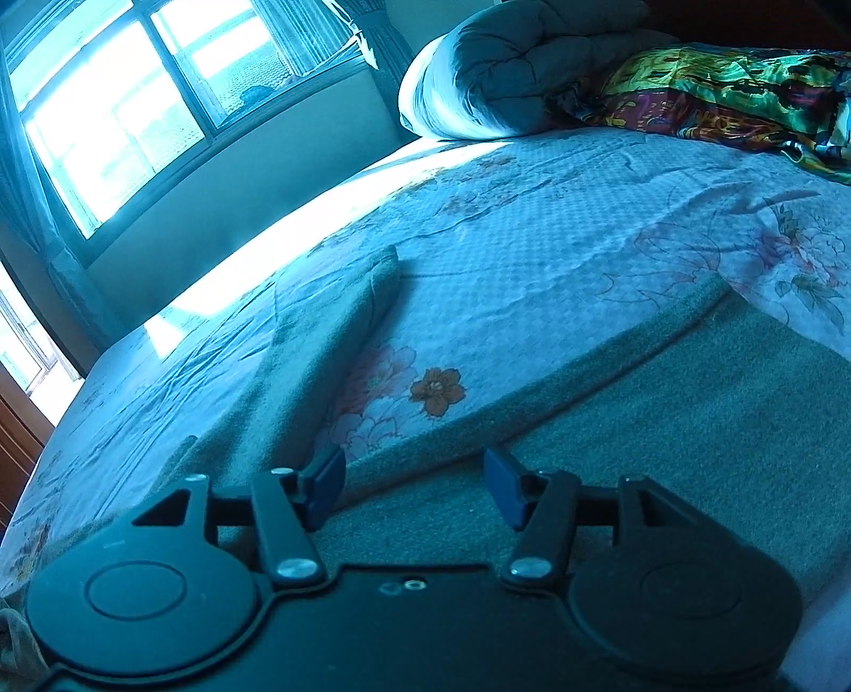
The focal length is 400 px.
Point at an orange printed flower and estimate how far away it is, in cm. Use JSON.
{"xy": [437, 390], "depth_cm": 20.7}
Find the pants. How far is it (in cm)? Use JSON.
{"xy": [665, 426], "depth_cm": 13.1}
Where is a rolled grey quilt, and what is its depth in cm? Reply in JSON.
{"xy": [522, 69], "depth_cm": 52.2}
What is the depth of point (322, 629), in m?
0.044
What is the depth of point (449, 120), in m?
0.680
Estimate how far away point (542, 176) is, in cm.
40.1
